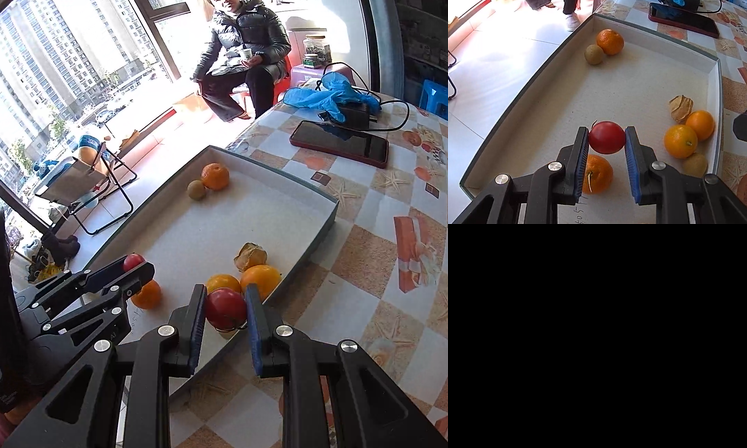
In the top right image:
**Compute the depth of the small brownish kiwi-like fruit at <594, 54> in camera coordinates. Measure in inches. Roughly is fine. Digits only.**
9

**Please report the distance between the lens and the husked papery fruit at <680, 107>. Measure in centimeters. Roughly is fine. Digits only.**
18

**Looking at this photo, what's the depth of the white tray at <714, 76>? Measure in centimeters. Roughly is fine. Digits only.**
22

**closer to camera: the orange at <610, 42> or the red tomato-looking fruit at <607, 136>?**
red tomato-looking fruit

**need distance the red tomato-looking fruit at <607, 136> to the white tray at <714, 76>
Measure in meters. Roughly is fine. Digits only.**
0.19

